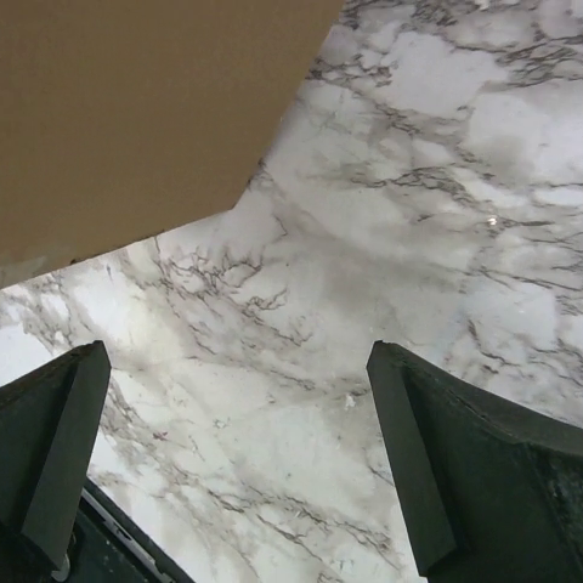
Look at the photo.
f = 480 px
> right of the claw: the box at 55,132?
no
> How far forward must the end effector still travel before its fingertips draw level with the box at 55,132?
Around 2.2 inches to go.
